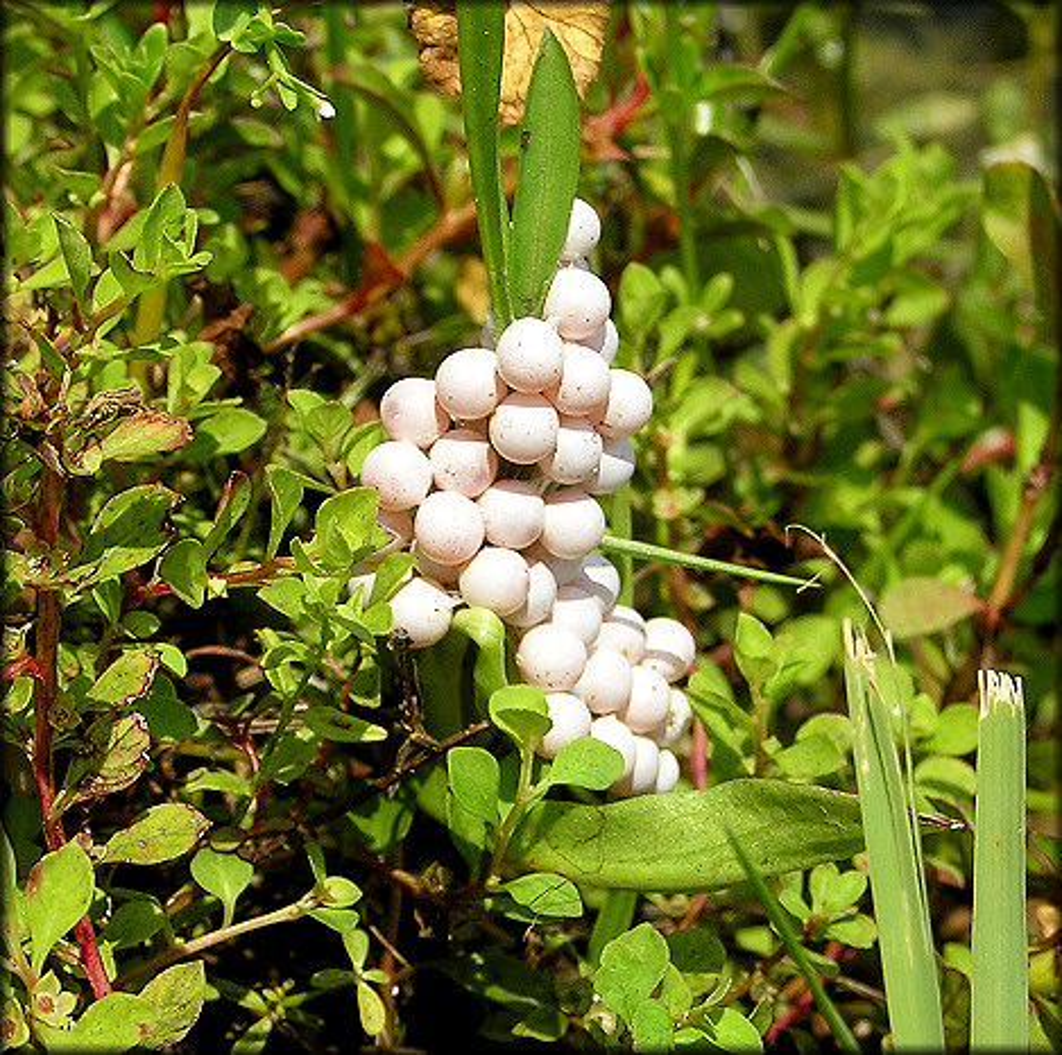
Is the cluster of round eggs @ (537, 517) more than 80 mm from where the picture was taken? yep
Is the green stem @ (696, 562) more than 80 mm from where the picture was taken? yep
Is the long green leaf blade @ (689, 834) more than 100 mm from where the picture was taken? yep
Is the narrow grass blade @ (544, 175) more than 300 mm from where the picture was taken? nope
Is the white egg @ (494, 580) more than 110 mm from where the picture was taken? yep
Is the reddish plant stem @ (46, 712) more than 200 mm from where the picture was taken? nope
